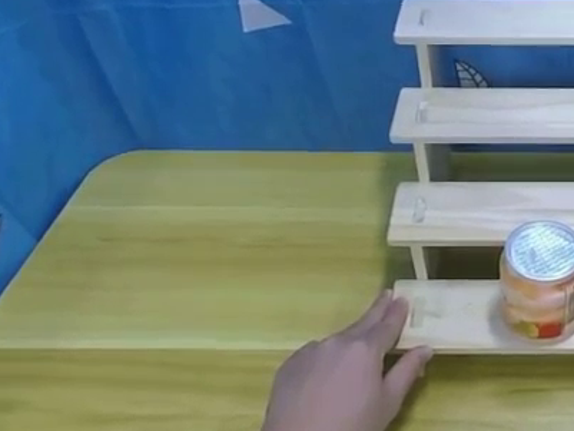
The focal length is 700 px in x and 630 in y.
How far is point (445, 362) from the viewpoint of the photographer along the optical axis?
61.3cm

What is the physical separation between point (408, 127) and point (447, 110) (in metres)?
0.039

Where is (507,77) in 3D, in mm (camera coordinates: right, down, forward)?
(208, -148, 660)

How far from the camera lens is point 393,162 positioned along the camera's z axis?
2.565ft

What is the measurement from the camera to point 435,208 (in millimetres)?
575

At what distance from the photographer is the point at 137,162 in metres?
0.862

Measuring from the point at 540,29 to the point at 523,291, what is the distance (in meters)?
0.241

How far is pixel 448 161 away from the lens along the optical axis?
0.754 m

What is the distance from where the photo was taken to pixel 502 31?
1.782 feet

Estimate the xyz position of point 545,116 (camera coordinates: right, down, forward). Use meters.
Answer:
(0.203, -0.085, 0.541)

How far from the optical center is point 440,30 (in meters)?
0.557

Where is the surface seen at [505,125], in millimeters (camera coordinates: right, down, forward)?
(168, -76, 542)

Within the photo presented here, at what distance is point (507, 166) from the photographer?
2.340 ft

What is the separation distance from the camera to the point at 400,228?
22.57 inches

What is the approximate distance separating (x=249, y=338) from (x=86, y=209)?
0.259 meters
